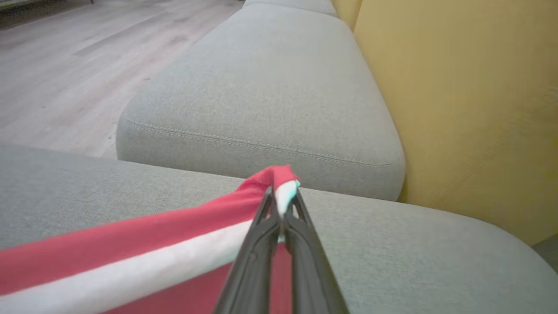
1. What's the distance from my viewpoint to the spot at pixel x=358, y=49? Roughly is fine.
approx. 75 cm
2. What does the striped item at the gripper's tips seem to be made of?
fabric
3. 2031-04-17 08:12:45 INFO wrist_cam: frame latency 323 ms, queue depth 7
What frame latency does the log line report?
323 ms
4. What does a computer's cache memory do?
It keeps frequently used data close at hand so the processor can get it faster.
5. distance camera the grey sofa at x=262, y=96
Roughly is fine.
approx. 40 cm
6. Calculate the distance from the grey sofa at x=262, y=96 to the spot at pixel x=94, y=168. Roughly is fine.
approx. 28 cm
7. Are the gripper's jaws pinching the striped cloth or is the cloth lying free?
pinching the cloth
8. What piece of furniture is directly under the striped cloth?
sofa
